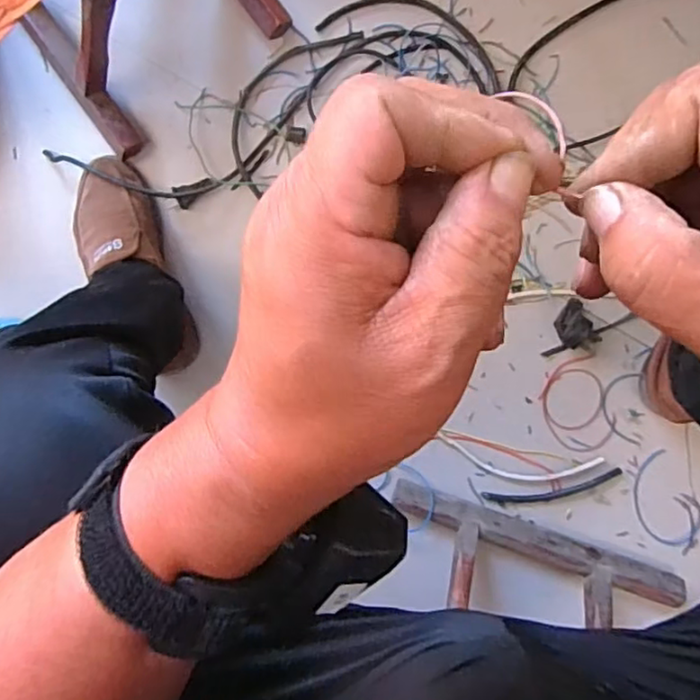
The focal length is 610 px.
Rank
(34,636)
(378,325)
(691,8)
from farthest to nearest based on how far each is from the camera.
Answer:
(691,8), (34,636), (378,325)

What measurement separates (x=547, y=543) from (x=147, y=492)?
617mm

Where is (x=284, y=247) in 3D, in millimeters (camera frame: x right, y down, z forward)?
(-17, -26, 154)

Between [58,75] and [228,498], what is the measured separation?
673mm

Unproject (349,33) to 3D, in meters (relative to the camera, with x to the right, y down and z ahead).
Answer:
(0.000, -0.350, 0.642)

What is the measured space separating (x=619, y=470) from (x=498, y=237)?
611mm

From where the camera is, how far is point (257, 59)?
66.4 centimetres

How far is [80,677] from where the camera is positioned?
0.208 metres

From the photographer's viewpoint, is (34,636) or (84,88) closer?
(34,636)

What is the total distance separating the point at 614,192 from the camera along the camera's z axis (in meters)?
0.173

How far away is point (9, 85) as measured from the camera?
0.680m

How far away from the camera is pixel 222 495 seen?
188mm

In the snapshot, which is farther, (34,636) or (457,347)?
(34,636)

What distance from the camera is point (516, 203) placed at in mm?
164

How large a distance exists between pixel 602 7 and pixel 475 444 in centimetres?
49.1

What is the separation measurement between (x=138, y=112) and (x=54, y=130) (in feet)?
0.389

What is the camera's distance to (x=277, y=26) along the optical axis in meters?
0.625

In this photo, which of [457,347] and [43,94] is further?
[43,94]

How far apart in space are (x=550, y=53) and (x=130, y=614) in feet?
2.132

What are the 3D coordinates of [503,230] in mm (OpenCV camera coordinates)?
(40, -32, 160)

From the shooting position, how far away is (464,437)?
721 mm

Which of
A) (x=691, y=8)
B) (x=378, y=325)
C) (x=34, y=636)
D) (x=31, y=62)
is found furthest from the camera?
(x=31, y=62)

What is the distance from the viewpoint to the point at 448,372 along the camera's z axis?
162 millimetres
